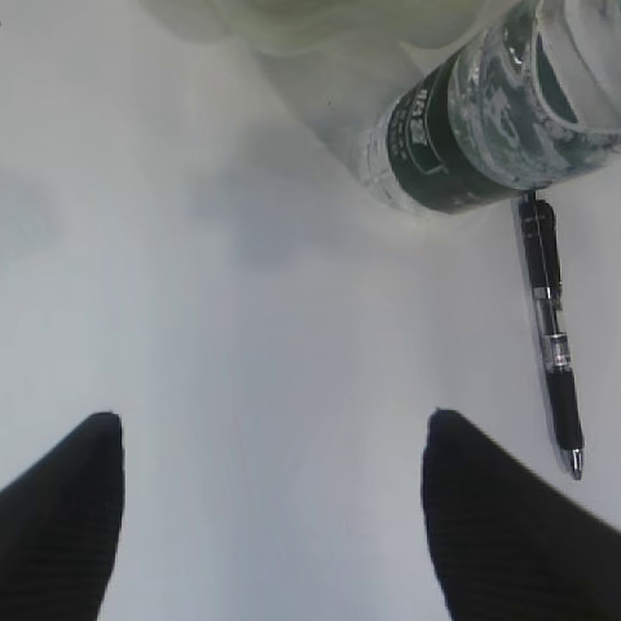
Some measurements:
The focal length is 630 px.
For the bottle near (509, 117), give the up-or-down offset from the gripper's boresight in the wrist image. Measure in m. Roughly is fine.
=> Up by 0.05 meters
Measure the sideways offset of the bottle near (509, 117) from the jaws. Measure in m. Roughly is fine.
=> Right by 0.07 meters
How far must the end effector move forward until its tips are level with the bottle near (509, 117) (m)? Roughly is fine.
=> About 0.09 meters
